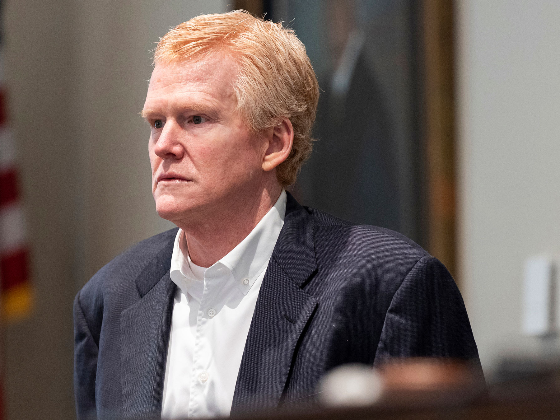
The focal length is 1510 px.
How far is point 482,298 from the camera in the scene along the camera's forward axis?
4.99 meters

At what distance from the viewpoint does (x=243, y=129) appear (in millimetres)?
3214

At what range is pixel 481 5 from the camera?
4.98 meters

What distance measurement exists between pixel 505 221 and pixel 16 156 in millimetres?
3185

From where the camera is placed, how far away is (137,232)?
7316mm

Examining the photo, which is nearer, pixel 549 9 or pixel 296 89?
pixel 296 89

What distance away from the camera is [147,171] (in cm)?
713

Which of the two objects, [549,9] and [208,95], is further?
[549,9]

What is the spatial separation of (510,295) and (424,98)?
2.32 ft

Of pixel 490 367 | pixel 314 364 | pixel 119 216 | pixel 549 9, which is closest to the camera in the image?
pixel 490 367

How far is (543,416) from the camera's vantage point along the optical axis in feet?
4.06

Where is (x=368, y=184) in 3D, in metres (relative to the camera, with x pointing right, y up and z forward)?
(0.31, 0.09, 5.26)

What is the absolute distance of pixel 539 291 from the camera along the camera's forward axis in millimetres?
4677

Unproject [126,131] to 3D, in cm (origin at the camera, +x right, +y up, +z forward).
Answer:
(-76, 39, 749)

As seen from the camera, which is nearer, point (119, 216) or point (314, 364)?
point (314, 364)

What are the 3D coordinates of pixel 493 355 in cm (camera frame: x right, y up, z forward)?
(21, -15, 152)

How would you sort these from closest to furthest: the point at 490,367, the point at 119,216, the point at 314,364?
1. the point at 490,367
2. the point at 314,364
3. the point at 119,216

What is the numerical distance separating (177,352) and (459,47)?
216 centimetres

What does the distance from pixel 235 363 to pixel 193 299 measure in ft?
0.99

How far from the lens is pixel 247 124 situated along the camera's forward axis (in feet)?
10.5

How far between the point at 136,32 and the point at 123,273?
384cm

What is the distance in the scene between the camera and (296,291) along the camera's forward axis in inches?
122

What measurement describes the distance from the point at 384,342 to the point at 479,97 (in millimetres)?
2157
